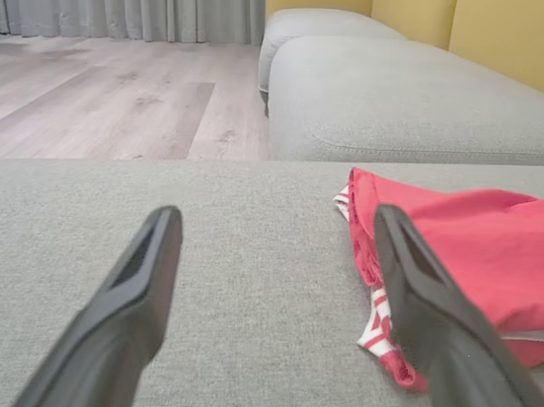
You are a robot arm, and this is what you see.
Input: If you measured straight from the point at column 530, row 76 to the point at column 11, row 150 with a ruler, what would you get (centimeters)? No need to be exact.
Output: That's roughly 147 centimeters.
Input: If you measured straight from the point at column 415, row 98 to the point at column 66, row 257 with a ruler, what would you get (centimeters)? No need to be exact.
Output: That's roughly 65 centimeters.
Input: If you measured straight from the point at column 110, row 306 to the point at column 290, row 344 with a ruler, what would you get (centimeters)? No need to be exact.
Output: That's roughly 18 centimeters.
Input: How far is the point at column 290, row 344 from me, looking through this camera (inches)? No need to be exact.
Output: I'd estimate 10 inches.
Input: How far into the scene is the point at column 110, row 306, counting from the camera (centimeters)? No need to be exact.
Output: It's about 8 centimeters away.
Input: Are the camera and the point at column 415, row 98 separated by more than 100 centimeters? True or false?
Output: False
